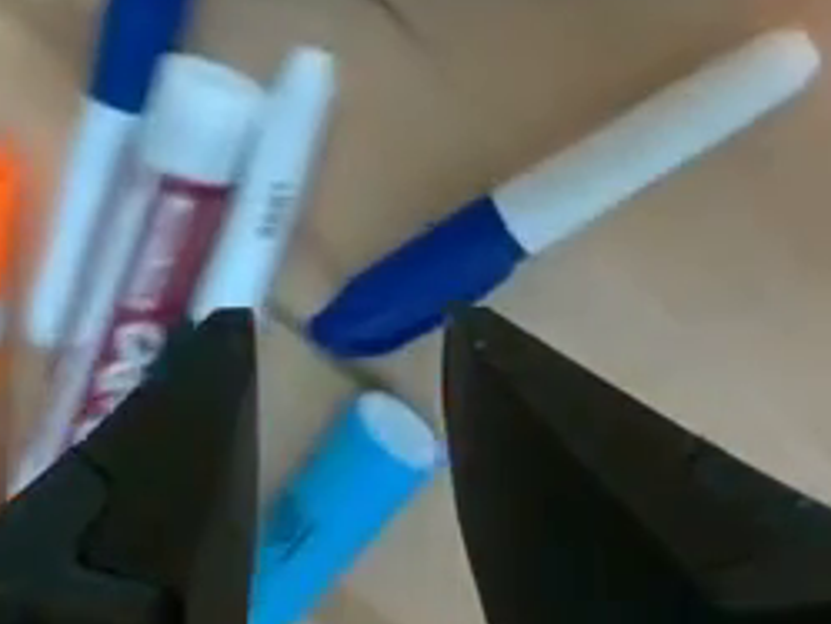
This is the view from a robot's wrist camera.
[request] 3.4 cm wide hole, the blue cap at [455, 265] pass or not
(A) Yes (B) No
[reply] A
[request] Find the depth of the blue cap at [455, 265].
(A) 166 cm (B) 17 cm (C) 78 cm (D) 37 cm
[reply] B
